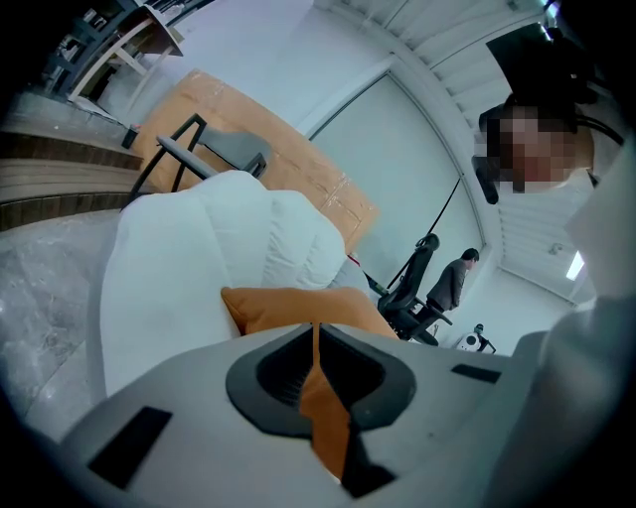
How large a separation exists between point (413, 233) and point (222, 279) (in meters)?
1.948

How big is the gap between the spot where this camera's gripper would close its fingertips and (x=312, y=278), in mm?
436

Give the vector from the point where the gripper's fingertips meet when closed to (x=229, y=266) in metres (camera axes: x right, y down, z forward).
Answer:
(-0.164, -0.028, 0.133)

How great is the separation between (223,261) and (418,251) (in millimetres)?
1454

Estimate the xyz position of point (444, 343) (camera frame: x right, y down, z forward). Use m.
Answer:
(2.759, 1.994, 2.349)

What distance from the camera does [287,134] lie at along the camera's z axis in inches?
34.13

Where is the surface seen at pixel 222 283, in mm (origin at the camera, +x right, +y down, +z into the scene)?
(-136, 45, 192)

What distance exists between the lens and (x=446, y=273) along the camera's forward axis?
1390 millimetres

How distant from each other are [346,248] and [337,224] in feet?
0.693

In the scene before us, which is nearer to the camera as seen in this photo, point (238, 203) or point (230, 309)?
point (230, 309)

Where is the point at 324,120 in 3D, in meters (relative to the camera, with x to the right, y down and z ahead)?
(0.063, -1.119, 1.029)

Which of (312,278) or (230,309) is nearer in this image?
(230,309)

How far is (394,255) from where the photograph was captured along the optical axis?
5.353ft

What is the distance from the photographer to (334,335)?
0.086 meters

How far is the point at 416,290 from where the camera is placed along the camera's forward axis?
1.043 meters

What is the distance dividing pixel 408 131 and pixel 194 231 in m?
2.114

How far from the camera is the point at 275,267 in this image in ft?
1.417

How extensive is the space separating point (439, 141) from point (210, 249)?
2576 mm

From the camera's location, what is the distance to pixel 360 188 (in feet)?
4.401

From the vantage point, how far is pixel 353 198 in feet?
3.648

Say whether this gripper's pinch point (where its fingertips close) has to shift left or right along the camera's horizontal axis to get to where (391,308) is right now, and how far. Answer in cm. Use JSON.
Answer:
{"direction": "right", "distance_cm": 58.0}

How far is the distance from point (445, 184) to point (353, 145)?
1.429 meters

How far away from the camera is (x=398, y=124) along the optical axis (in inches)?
48.21

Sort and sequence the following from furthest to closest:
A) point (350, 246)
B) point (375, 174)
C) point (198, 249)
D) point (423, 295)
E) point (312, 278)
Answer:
point (423, 295), point (375, 174), point (350, 246), point (312, 278), point (198, 249)

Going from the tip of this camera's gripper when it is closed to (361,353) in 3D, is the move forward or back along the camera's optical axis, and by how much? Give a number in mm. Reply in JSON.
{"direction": "back", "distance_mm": 43}

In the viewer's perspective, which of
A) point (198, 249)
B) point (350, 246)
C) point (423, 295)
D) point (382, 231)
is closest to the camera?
point (198, 249)

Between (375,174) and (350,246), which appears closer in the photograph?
(350,246)
